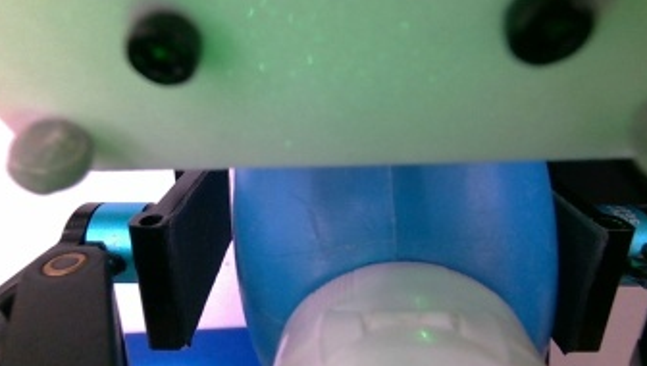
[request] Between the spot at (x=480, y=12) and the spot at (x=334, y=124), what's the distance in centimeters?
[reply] 2.2 centimeters
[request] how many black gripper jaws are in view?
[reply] Two jaws.
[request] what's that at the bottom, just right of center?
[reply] It's a rounded, whitish, translucent part that looks like a cap.
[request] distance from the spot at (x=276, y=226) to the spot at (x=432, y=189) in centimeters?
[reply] 2.9 centimeters
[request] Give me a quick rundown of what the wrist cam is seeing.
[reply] A rounded blue object with a whitish cap-like part sits between two black gripper jaws. A pale green-tinted plate with dark round holes or screws covers the top of the view. The background is mostly bright white, with a patch of blue at the lower left.
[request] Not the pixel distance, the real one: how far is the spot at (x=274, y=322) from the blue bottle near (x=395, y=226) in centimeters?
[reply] 2.9 centimeters
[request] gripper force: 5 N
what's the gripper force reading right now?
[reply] The gripper force reads 5 N.
